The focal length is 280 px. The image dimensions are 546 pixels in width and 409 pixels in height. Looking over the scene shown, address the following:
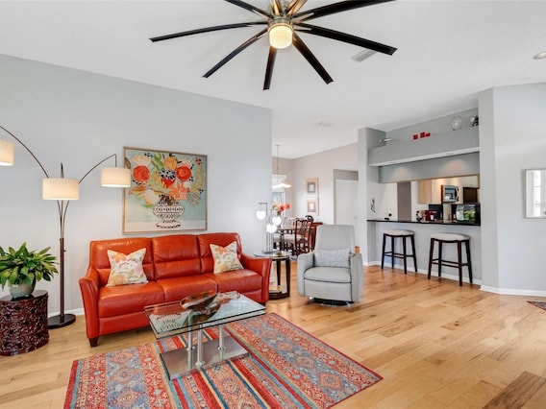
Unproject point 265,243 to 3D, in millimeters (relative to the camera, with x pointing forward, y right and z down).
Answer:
(4616, -128, 637)

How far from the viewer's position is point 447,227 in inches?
199

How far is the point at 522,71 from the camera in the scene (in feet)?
12.1

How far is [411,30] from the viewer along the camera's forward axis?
271cm

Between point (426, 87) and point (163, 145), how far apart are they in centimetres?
375

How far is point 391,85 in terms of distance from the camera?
3.94 metres

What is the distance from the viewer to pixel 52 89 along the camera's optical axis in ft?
10.3

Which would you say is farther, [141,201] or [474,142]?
[474,142]

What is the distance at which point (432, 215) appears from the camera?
17.3 ft

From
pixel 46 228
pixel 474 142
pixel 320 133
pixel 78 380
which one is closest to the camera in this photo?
pixel 78 380

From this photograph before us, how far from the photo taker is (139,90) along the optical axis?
3633 millimetres

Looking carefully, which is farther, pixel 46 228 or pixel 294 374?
pixel 46 228

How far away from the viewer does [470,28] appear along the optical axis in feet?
8.96

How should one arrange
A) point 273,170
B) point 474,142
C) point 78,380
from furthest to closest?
point 273,170, point 474,142, point 78,380

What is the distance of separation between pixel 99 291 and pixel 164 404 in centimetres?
143

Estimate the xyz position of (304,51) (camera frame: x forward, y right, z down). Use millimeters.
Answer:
(2209, 239, -1197)

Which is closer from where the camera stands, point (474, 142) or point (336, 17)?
point (336, 17)

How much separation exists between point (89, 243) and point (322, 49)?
3421 millimetres

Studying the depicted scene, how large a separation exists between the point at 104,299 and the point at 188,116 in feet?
8.56

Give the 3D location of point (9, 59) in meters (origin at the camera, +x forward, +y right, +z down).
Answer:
(2.93, -2.87, -1.58)

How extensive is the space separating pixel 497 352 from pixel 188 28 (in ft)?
13.0

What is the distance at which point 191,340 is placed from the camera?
7.47 feet

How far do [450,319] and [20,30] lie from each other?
523 centimetres
